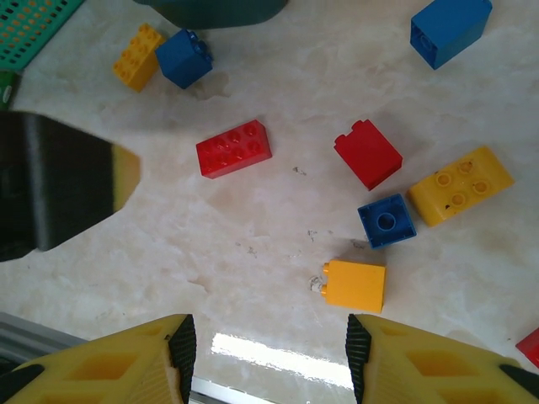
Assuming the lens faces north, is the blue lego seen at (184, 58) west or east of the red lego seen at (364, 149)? West.
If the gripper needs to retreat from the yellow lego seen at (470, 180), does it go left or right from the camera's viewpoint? Left.
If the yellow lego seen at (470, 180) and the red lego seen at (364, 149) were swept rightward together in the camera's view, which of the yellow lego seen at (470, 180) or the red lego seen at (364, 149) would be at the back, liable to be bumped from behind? The red lego.
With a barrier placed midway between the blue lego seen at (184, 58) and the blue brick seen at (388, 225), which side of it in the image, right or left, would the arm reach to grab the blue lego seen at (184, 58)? Left.
